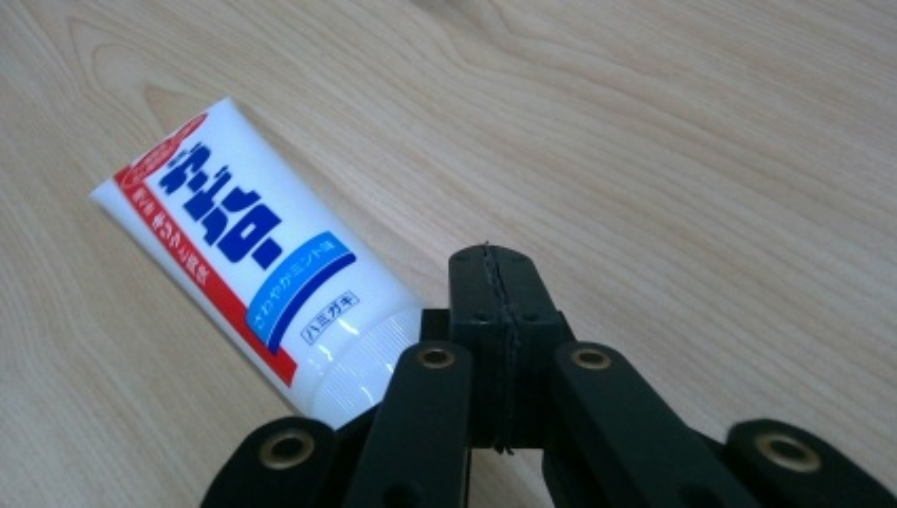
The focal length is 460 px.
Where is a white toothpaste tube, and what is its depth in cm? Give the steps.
Position in the image: (210, 200)
Endpoints: (213, 318), (326, 210)
Span in pixels = √((326 − 213)² + (318 − 210)²) = 156 px
Real span ≈ 4.6 cm
Distance from the camera = focal length × real span / span in pixels = 460 × 4.6 / 156 = 13.6 cm
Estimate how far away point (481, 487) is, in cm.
12.2
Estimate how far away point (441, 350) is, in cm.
7.3
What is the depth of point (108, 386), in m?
0.140
